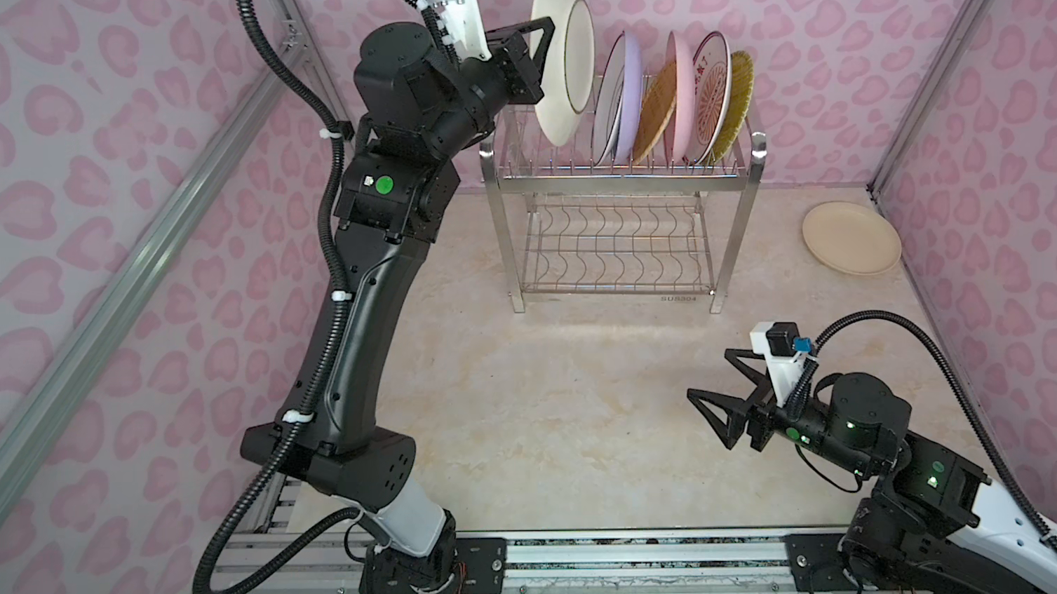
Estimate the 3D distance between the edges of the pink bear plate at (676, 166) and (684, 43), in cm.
16.8
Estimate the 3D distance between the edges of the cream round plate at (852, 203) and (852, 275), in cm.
19.5
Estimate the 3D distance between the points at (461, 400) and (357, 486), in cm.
50.8
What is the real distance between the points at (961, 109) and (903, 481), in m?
0.772
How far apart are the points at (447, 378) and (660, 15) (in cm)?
76.3
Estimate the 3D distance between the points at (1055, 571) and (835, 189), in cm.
88.6
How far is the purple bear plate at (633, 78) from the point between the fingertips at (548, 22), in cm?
16.7
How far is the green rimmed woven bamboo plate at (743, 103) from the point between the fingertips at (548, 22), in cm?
30.2
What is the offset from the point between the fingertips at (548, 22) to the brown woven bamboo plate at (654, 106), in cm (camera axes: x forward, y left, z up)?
29.6, -14.6, -1.9
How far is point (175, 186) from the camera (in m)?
0.691
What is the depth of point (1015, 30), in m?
0.862
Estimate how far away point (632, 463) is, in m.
0.845
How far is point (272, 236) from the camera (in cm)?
89.8
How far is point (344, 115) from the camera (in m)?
1.081
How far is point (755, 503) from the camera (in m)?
0.806
